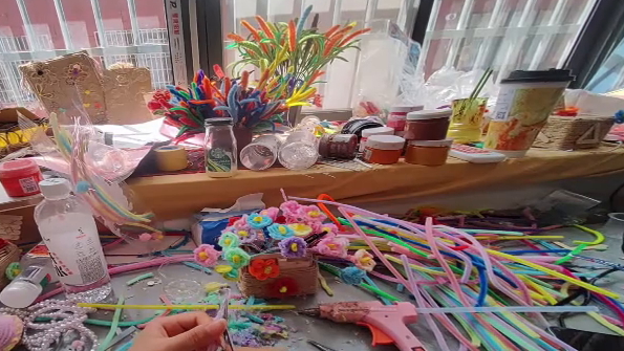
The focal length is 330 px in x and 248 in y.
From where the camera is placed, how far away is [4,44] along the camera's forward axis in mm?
837

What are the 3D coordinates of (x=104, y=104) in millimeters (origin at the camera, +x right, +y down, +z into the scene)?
(-641, -311, 956)

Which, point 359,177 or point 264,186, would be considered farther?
point 359,177

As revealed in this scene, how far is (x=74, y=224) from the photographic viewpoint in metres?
0.31

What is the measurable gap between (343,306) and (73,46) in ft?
3.87

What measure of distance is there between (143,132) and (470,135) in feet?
2.47

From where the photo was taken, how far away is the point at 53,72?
884mm

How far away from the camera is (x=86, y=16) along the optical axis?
922 millimetres

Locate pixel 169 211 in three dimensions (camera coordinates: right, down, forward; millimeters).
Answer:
(-234, 77, 519)

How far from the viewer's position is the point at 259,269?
0.40 m

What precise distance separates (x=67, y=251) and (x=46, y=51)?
1002 millimetres

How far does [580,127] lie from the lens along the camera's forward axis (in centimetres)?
81.4

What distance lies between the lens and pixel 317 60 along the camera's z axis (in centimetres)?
102.2

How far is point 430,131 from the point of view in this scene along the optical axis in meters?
0.68

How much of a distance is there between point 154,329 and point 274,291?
20.0 centimetres

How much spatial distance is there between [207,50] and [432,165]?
30.30 inches

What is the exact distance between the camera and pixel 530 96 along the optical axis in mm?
716

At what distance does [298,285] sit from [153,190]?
0.29 m

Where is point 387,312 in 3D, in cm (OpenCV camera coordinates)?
(8.2, 20.5, 39.6)
